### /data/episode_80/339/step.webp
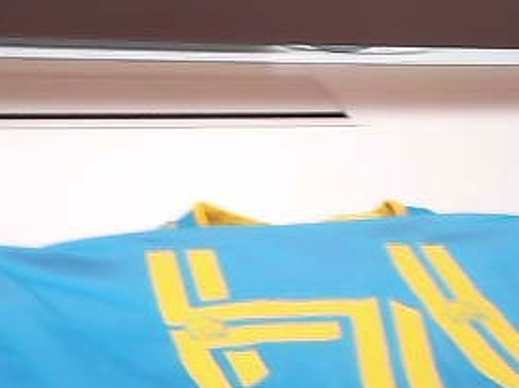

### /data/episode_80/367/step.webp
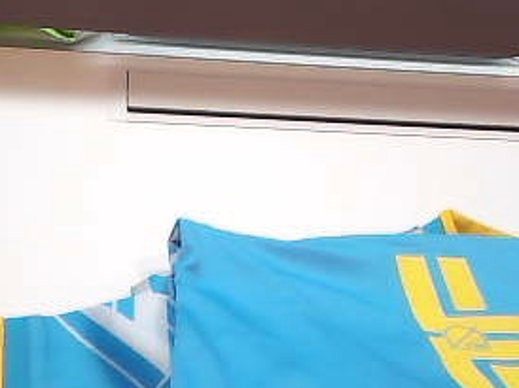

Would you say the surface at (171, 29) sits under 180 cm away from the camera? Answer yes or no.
yes
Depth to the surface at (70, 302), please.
41.6 cm
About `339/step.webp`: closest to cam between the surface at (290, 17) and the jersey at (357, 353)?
the jersey at (357, 353)
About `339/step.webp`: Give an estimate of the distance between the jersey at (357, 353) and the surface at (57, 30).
44.1 cm
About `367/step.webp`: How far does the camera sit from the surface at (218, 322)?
36.4 cm
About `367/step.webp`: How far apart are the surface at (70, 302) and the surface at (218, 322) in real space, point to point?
9.0 cm
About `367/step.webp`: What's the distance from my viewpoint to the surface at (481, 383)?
37.4 cm
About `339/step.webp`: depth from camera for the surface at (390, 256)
51.2 cm
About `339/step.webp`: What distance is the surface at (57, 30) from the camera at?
73.6 cm
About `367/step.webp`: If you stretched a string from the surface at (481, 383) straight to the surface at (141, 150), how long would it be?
29.0 cm
